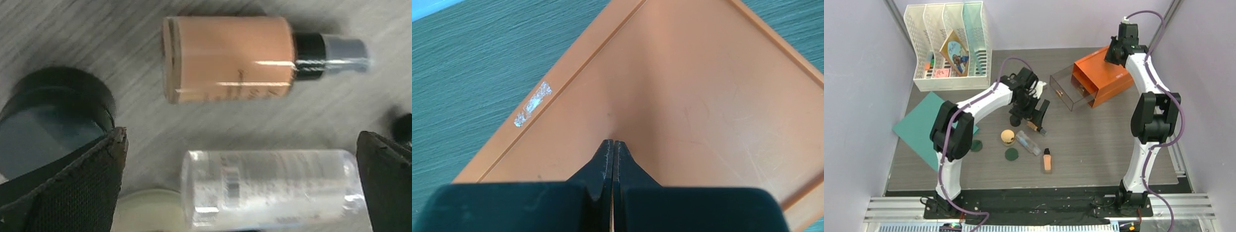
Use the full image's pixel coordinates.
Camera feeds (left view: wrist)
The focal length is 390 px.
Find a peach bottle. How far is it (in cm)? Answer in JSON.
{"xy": [229, 59], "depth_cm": 15.4}
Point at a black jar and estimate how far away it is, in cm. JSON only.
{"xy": [45, 120], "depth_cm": 14.7}
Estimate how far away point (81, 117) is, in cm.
15.4
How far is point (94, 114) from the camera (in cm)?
16.3
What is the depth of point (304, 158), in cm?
20.8
